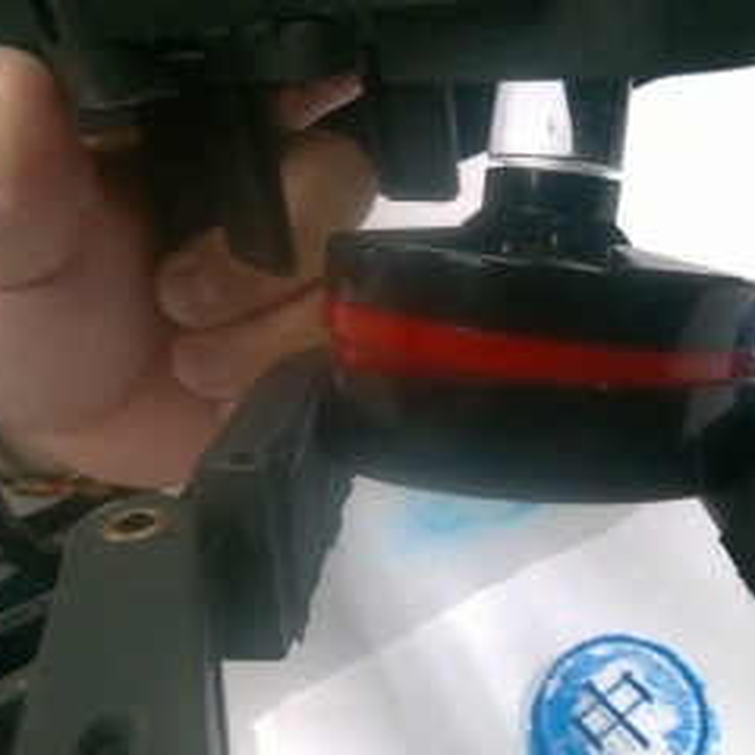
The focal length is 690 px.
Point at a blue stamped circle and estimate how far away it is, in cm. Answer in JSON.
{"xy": [618, 699], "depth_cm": 16.3}
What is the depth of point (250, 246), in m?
0.108
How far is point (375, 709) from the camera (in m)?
0.177
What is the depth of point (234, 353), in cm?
13.4
